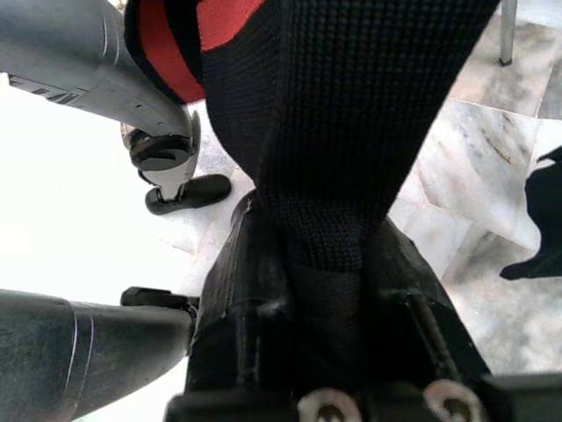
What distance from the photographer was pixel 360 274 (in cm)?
6.2

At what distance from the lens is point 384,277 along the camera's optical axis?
0.06 m

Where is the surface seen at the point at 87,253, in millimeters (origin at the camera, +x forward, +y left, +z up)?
(802, 440, -107)

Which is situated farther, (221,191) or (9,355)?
(221,191)

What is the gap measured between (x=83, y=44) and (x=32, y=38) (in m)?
0.03

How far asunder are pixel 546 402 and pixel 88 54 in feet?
1.05

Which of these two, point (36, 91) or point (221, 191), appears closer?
point (36, 91)

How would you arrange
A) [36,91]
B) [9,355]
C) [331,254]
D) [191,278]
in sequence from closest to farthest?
[331,254] → [9,355] → [36,91] → [191,278]

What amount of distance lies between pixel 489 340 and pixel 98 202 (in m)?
0.94

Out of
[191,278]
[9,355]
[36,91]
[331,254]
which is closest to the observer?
[331,254]

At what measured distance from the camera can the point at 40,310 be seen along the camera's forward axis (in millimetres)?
218

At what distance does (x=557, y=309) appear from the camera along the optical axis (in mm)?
800

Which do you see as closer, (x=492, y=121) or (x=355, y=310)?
(x=355, y=310)

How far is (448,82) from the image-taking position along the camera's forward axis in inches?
2.40

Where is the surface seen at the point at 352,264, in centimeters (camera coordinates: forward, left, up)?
(6.1, -1.2, -1.0)

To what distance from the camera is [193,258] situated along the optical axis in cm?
79.9

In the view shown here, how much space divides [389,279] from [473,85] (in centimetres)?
105.5

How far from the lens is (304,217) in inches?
2.38

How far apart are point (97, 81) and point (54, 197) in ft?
2.22

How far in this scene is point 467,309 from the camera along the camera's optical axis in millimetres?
790

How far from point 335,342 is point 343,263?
0.01m

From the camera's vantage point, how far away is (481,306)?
793 millimetres

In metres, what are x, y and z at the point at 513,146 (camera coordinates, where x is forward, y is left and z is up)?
(0.895, -0.587, 0.152)
